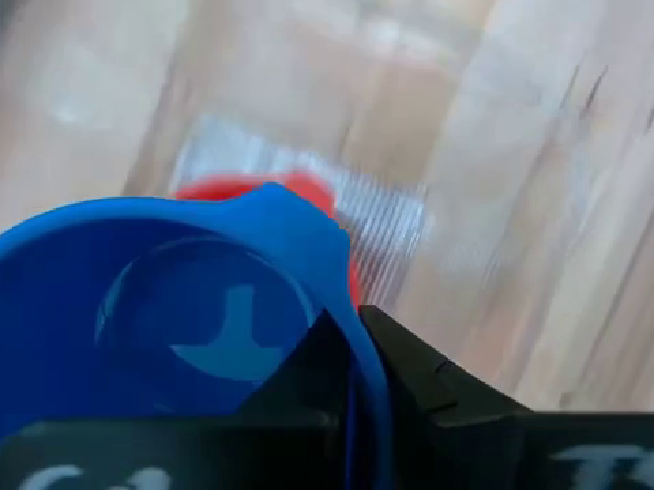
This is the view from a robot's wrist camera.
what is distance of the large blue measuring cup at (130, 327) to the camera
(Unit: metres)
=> 0.134
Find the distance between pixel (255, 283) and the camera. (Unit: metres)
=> 0.136
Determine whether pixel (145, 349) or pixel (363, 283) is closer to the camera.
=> pixel (145, 349)
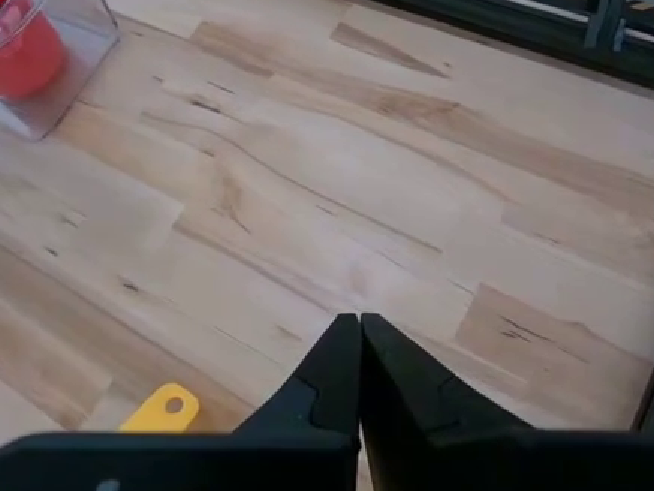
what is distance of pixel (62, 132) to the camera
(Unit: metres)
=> 0.407
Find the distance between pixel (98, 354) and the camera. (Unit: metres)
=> 0.335
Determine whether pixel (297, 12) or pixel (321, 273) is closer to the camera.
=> pixel (321, 273)
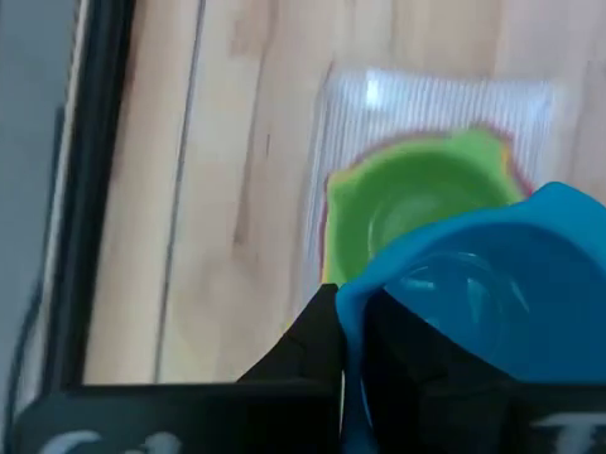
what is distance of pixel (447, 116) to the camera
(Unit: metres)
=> 0.214
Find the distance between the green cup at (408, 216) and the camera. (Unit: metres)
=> 0.162
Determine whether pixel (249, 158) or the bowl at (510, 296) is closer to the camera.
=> bowl at (510, 296)
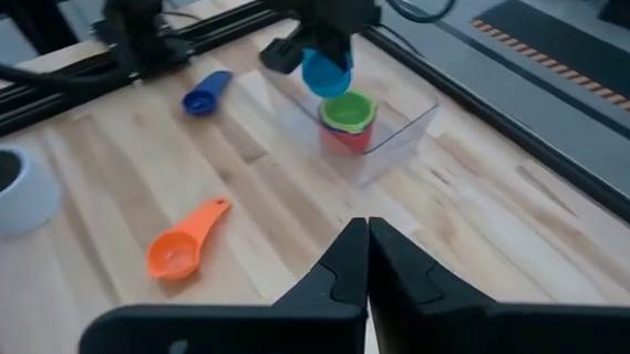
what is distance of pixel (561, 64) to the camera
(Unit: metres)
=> 2.010
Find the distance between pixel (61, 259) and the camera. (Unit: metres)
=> 0.463
